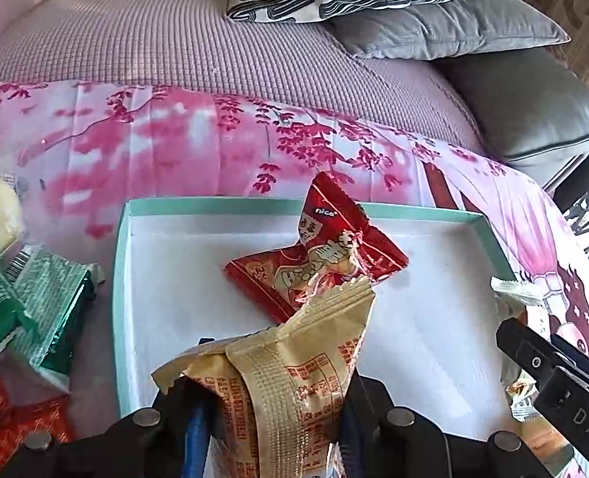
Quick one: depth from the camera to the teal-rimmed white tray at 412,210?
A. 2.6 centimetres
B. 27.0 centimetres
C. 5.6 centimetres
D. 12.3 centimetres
B
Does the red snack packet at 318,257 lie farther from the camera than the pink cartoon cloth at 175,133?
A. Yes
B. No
B
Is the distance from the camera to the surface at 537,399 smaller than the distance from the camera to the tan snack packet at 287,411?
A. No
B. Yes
A
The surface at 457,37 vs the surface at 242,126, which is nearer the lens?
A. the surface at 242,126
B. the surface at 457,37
A
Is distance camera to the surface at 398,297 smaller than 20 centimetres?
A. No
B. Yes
A
